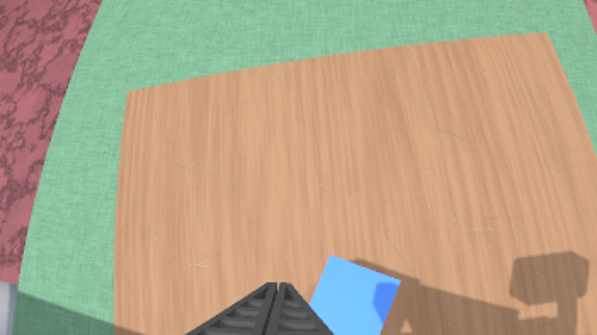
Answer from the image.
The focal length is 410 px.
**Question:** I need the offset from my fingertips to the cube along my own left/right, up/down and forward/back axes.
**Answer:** 3.6 cm to the right, 3.9 cm down, 8.7 cm forward.

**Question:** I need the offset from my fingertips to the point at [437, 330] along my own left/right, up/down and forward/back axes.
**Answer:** 9.7 cm to the right, 7.4 cm down, 11.2 cm forward.

